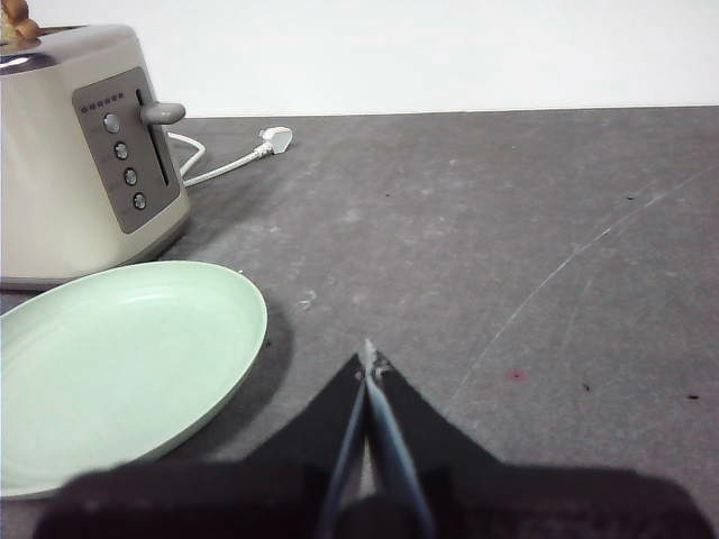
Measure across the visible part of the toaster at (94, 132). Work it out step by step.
Real size ≈ 18.0 cm
Edges: (94, 26), (94, 271)
Apparent size = 271 - 26 = 245 px
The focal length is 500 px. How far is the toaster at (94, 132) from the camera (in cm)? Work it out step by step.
Depth = focal length × real size / apparent size = 500 × 18.0 / 245 = 36.7 cm
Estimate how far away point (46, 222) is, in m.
0.36
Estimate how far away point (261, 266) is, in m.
0.42
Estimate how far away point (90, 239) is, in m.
0.38
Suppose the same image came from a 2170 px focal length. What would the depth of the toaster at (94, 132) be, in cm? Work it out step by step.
Depth = focal length × real size / apparent size = 2170 × 18.0 / 245 = 159.4 cm
